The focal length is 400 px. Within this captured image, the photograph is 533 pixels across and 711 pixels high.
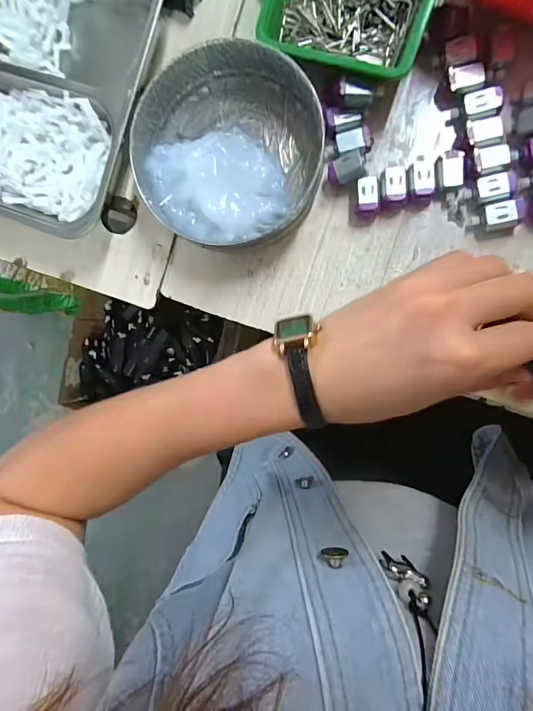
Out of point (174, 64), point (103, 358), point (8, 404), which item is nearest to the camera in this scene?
point (174, 64)

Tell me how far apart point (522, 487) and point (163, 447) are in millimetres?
307

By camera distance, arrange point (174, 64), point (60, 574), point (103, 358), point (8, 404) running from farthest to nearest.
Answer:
point (8, 404)
point (103, 358)
point (174, 64)
point (60, 574)

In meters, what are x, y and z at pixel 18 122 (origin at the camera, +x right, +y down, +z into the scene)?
(-0.202, -0.189, 0.327)

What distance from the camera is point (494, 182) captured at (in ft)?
0.935

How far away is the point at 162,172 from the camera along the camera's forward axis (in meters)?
0.319

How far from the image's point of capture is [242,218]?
1.033ft

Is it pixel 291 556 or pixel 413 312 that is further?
pixel 291 556

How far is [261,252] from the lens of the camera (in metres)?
0.324

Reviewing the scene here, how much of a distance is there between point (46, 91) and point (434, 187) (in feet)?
1.012

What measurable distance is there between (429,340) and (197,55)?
10.92 inches

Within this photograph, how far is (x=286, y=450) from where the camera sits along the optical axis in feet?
1.451

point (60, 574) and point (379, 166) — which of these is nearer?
point (60, 574)

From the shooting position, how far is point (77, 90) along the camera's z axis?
304 millimetres

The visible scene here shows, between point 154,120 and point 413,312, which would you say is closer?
point 413,312

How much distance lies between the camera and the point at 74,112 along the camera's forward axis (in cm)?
31.2

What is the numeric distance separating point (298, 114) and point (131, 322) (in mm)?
524

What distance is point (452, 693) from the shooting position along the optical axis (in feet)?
0.582

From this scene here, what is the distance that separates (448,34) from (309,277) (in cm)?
19.5

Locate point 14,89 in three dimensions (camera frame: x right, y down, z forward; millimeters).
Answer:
(-206, -218, 329)

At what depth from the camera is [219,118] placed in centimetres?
32.4

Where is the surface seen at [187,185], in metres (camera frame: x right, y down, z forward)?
(-0.062, -0.134, 0.316)

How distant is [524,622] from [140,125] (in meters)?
0.390
